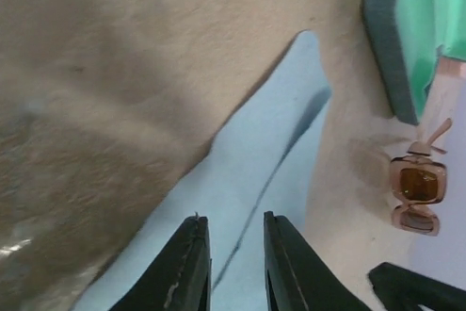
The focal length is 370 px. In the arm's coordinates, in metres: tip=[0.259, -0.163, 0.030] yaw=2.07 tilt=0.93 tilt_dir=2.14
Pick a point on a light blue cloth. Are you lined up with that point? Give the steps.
Light blue cloth: pixel (255, 170)
Spot straight below the gripper: (179, 205)
Offset right in the picture ~ 0.038 m
Offset up in the picture ~ -0.007 m (measured parallel to the ground, though from here the point appears above the landing spot)
Picture right, in the arm's axes = (cos(yaw), sin(yaw)) = (cos(2.07), sin(2.07)) = (-0.479, 0.878)
Picture up, in the arm's axes = (-sin(yaw), cos(yaw)) = (-0.878, -0.479)
Move = offset right * picture right + offset up * picture up = 0.038 * (-0.479, 0.878) + (-0.007) * (-0.878, -0.479) = (-0.012, 0.037) m
New position = tip + move = (0.259, -0.163) + (-0.012, 0.037) = (0.247, -0.126) m
Distance to move = sqrt((-0.012)**2 + 0.037**2) = 0.039 m
Lined up (within 0.02 m)? 0.039 >= 0.02, so no
